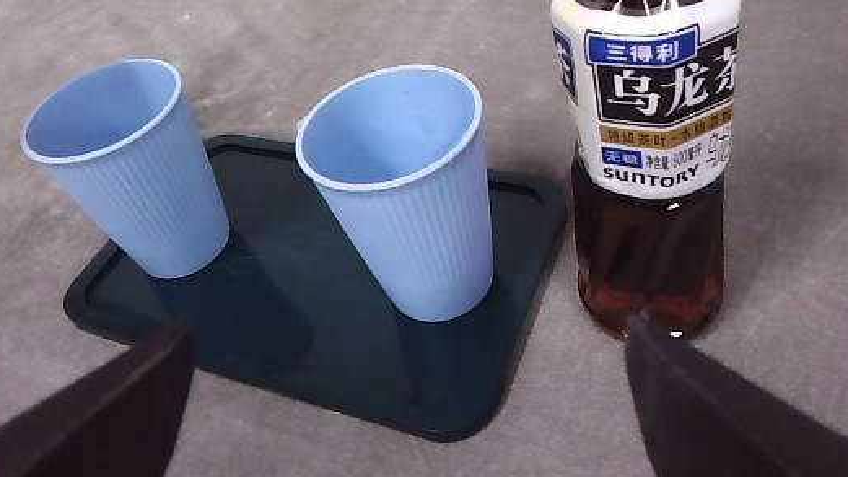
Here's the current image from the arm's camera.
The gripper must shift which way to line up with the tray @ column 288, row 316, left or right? Left
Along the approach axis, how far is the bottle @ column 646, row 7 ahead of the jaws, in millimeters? About 119 millimeters
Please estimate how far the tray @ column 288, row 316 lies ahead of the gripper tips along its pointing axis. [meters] About 0.229 meters
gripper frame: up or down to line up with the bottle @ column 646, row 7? Up
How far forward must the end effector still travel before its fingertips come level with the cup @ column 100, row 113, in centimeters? About 29.2 centimeters
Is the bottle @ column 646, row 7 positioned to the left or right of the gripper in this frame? Right
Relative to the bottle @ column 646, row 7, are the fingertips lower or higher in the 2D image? Lower
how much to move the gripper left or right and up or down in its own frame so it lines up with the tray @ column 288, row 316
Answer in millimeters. 64 millimeters to the left; 142 millimeters down
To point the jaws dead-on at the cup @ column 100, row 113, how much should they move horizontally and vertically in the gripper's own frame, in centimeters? 17.3 centimeters to the left; 4.9 centimeters down
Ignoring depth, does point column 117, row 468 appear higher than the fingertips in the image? No
